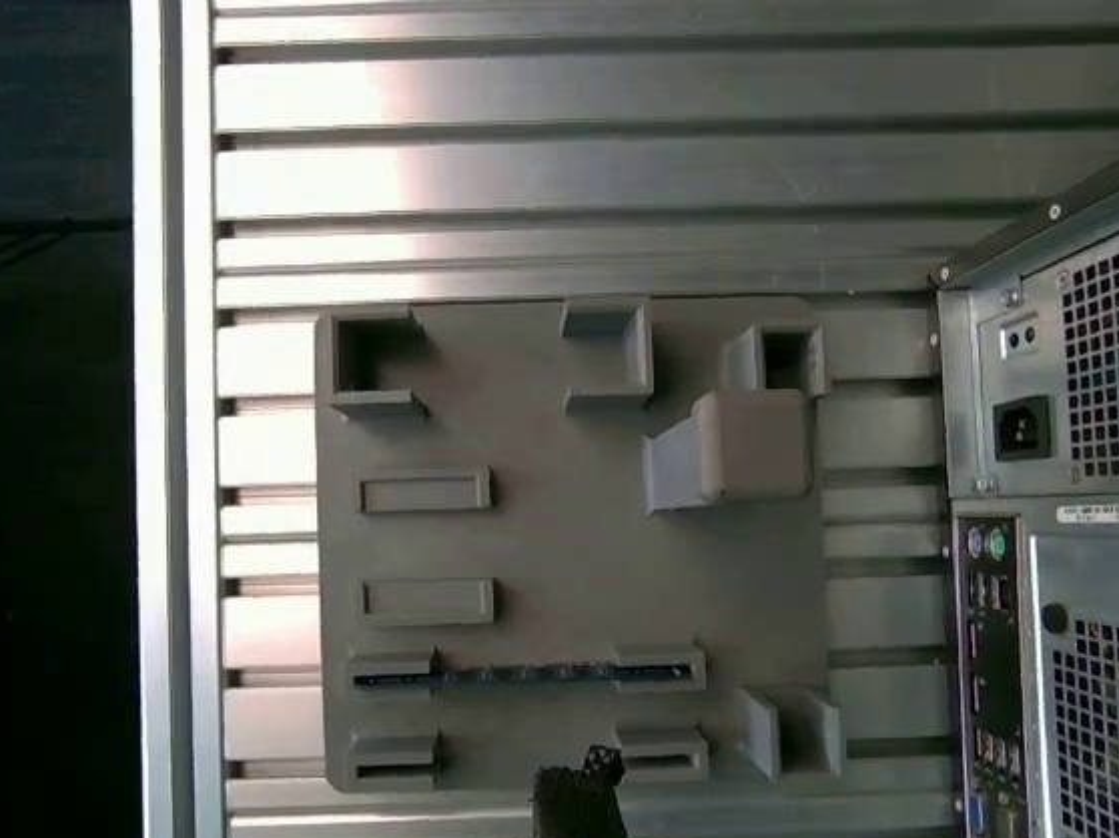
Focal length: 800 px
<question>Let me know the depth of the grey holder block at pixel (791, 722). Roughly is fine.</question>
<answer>32 cm</answer>
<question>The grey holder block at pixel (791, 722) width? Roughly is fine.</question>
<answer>4 cm</answer>
